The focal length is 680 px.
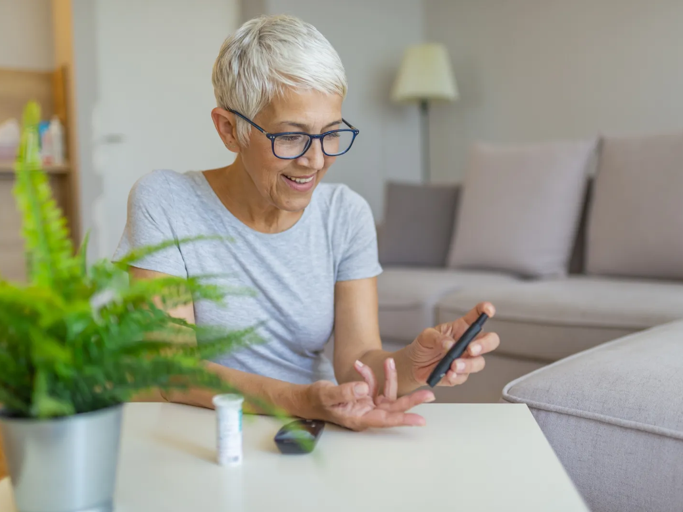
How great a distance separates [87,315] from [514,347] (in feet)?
5.48

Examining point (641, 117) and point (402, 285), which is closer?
point (402, 285)

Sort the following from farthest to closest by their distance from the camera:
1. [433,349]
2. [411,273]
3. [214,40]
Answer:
[214,40], [411,273], [433,349]

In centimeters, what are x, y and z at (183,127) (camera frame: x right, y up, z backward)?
(-93, 76, -404)

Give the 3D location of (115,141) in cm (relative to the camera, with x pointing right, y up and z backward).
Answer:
(-126, 64, -384)

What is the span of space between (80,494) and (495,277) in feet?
7.04

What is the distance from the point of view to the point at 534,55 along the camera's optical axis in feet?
11.7

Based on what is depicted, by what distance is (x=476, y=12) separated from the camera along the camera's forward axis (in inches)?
151

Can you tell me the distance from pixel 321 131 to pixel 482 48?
9.89 ft

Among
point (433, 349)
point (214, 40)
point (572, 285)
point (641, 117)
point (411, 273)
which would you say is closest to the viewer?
point (433, 349)

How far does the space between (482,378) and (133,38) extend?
2.89 meters

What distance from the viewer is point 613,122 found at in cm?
329

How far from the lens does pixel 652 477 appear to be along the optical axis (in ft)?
3.00

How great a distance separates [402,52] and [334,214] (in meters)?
3.16

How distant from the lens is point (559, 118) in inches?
138

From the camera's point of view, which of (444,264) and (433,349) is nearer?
(433,349)

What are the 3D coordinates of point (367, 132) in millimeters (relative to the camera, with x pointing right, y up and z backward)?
(157, 741, -4100)

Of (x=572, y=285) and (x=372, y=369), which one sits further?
(x=572, y=285)

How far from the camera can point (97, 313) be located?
52cm

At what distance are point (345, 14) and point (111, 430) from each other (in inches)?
149

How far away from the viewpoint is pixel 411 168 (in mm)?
4281

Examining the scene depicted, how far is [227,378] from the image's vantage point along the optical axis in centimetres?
94

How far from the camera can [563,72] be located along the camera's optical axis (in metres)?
3.46
